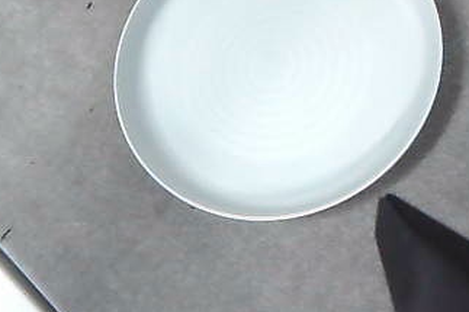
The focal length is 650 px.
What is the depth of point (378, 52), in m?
0.356
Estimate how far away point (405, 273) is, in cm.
10.8
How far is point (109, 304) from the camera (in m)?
0.363
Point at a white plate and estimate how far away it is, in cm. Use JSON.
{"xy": [278, 58], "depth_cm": 37.8}
